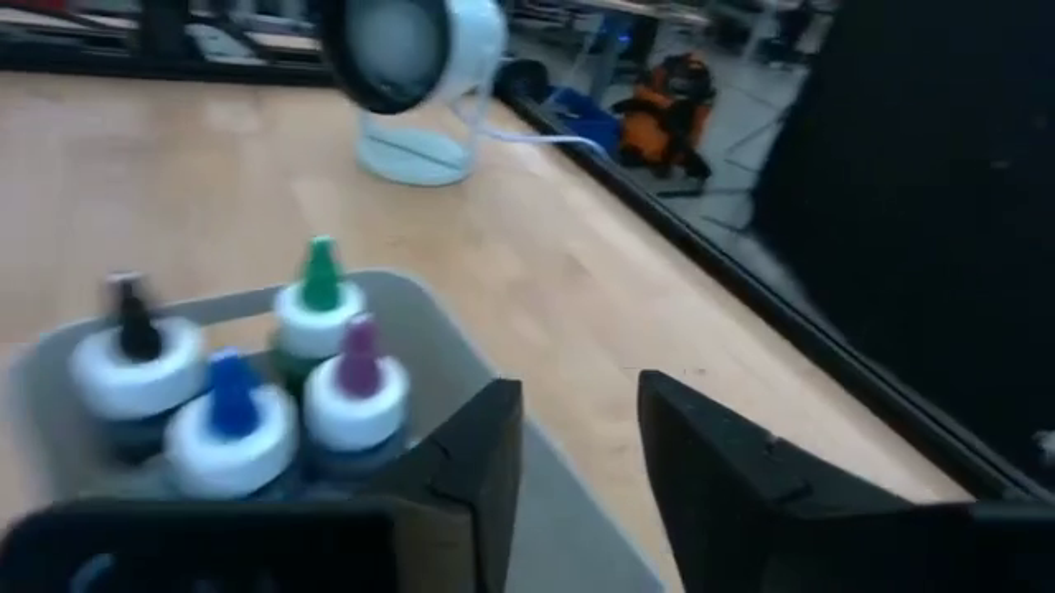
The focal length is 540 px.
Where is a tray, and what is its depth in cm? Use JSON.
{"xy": [577, 557], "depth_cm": 17.0}
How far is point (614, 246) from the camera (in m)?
0.467
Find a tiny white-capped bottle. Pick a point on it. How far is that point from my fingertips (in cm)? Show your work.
Where the fingertips would meet: at (582, 391), depth: about 10.9 cm
Tiny white-capped bottle: at (356, 389), depth: about 15.4 cm
Forward = object depth - fingertip depth = 15.4 - 10.9 = 4.5 cm
Right of the fingertips: about -6.0 cm
Down from the fingertips: about 0.7 cm
Straight-line distance = sqrt(forward^2 + right^2 + down^2) = sqrt(4.5^2 + (-6.0)^2 + 0.7^2) = 7.5 cm
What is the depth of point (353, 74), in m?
0.402
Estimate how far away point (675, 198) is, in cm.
275.2
